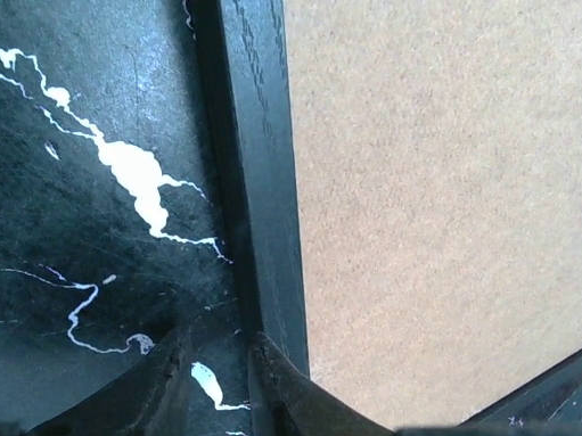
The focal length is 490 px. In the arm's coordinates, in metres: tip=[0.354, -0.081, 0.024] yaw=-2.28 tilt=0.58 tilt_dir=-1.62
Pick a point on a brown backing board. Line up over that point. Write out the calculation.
Brown backing board: pixel (505, 122)
Spot straight below the gripper: (208, 325)
Error right in the picture ~ 0.103 m
Error up in the picture ~ 0.053 m
Picture right, in the arm's axes = (cos(yaw), sin(yaw)) = (cos(-2.28), sin(-2.28)) = (-0.651, -0.759)
Picture up, in the arm's axes = (-sin(yaw), cos(yaw)) = (0.759, -0.651)
Move = error right * picture right + error up * picture up = 0.103 * (-0.651, -0.759) + 0.053 * (0.759, -0.651) = (-0.027, -0.113) m
New position = tip + move = (0.354, -0.081) + (-0.027, -0.113) = (0.327, -0.194) m
Distance to move = sqrt((-0.027)**2 + (-0.113)**2) = 0.116 m
Lined up before moving (within 0.02 m)? 0.116 >= 0.02, so no
